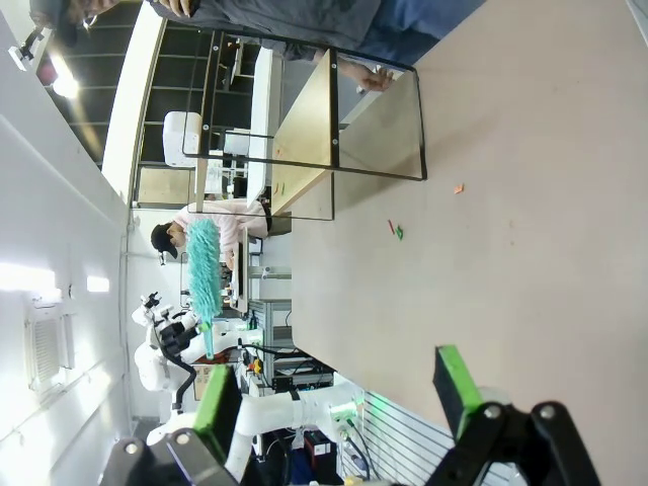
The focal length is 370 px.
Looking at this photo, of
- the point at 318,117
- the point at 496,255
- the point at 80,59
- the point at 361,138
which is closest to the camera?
the point at 496,255

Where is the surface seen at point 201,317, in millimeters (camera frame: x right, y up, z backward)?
(-355, -193, -1001)

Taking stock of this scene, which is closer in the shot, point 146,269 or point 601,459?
point 601,459

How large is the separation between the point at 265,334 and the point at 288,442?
0.773 metres

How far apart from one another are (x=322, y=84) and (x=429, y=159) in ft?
0.668

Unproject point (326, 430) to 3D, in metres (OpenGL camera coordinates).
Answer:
(0.006, -0.558, -1.035)

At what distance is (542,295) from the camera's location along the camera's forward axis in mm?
339

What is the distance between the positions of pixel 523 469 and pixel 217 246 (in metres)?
0.989

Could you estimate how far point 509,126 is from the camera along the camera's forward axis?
378 mm

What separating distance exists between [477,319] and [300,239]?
32.06 inches

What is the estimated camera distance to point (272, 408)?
985mm

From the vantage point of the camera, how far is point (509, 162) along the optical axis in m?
0.384

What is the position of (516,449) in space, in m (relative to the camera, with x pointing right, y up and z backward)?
(0.056, -0.058, -0.085)

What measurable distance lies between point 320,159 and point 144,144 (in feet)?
20.308

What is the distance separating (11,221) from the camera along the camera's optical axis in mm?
1890

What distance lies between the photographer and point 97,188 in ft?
12.541

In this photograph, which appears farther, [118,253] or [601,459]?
[118,253]

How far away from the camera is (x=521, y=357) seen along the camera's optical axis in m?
0.358

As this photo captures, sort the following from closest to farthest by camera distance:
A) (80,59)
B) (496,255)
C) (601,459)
(601,459)
(496,255)
(80,59)

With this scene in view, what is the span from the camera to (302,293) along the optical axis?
1163mm

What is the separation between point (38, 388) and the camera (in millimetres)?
2153

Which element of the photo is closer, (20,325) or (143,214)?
(20,325)

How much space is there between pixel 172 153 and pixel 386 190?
0.423 metres
